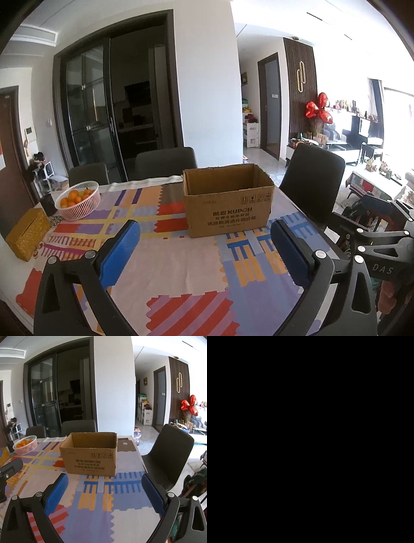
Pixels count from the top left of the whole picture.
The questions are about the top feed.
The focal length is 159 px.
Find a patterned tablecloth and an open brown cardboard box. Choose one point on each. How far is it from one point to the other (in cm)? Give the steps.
Patterned tablecloth: pixel (168, 258), depth ≈ 36.8 cm
Open brown cardboard box: pixel (228, 204), depth ≈ 38.1 cm
Gap in the image plane ≈ 21.1 cm
Depth gap = 38.1 - 36.8 = 1.3 cm
Distance = √(gap in the image plane² + depth gap²) = √(21.1² + 1.3²) = 21.1 cm
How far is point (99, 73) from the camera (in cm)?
117.4
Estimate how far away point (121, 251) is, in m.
0.083
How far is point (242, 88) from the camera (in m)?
4.010
